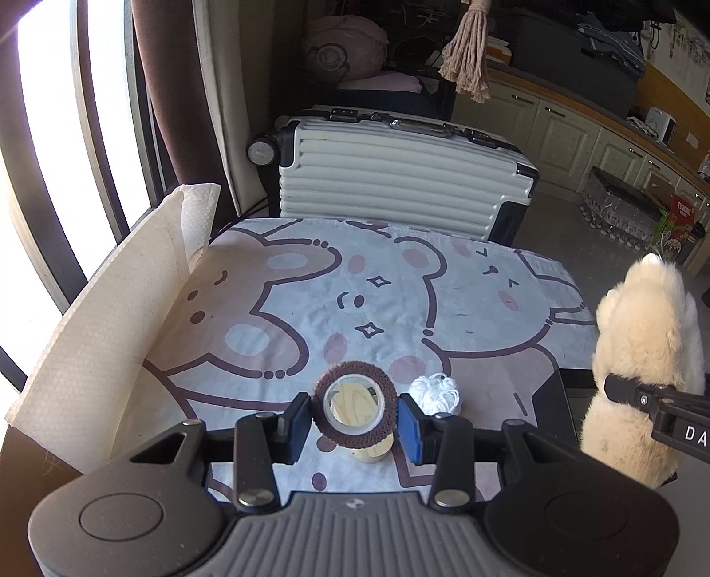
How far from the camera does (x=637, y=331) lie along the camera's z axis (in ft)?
0.413

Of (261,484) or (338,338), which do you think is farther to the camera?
(338,338)

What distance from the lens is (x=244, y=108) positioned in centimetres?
44.5

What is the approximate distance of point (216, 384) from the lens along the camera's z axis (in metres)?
0.379

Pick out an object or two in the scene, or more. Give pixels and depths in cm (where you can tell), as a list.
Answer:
- white paper towel [111,320]: 30.4 cm
- bear-print cloth [284,306]: 46.6 cm
- white ribbed suitcase [400,178]: 54.5 cm
- small pale wooden cylinder [373,451]

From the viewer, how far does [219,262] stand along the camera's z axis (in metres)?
0.530

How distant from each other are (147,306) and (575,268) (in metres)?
1.190

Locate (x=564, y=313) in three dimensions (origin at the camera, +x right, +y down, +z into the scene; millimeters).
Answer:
(382, -17, 511)

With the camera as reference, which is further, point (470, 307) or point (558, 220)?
point (558, 220)

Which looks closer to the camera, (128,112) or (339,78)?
(128,112)

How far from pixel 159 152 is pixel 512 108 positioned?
4.307ft

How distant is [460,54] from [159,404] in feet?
2.065

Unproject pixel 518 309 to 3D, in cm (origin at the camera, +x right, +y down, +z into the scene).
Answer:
(27.5, -2.2, 50.5)

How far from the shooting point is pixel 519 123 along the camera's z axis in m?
1.098

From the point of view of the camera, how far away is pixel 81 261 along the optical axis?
35.3 cm

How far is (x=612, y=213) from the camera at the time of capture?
1070 mm

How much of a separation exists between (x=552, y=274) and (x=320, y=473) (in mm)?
573

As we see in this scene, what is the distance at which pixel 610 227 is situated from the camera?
1124 millimetres
